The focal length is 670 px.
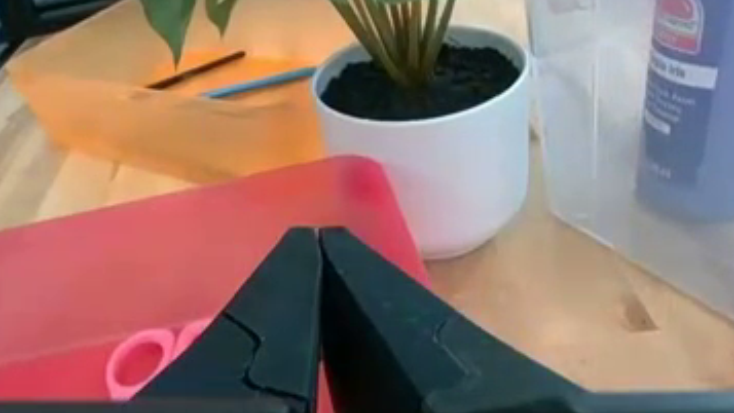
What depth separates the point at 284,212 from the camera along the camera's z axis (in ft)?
0.953

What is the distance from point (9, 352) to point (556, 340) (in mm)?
244

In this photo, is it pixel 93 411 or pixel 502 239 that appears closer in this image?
pixel 93 411

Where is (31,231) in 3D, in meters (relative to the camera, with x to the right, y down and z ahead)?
(-0.145, 0.011, 0.275)

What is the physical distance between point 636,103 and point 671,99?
17 millimetres

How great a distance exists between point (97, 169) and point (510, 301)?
0.287 metres

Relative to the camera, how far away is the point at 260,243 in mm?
297

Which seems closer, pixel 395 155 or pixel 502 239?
pixel 395 155

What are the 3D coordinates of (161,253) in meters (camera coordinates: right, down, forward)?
(-0.092, 0.021, 0.292)

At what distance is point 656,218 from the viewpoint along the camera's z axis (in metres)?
0.288

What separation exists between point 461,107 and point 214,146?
163 mm

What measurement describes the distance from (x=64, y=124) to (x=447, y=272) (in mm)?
297

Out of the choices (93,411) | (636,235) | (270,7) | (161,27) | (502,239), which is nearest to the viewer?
(93,411)

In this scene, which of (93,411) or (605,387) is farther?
(605,387)

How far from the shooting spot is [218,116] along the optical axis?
362 millimetres

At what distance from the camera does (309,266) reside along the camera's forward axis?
0.294 ft

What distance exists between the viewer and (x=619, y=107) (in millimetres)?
269

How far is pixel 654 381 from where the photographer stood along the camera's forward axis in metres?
0.264

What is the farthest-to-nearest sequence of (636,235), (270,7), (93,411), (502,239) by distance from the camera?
(270,7)
(502,239)
(636,235)
(93,411)

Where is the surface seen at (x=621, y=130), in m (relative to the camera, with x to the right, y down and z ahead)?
(0.097, -0.030, 0.275)

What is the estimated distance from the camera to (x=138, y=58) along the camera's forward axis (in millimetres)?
546

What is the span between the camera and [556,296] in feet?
0.989

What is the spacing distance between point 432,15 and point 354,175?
0.072 m
